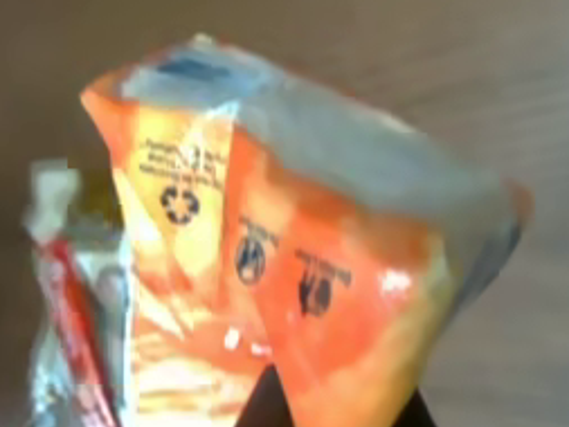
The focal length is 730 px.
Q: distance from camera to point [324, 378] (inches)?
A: about 3 inches
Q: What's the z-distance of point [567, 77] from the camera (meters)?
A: about 0.35 meters
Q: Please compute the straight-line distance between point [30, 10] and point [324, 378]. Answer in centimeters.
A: about 55 centimeters
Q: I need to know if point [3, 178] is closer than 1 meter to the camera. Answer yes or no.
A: yes
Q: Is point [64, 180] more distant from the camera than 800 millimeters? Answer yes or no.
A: no
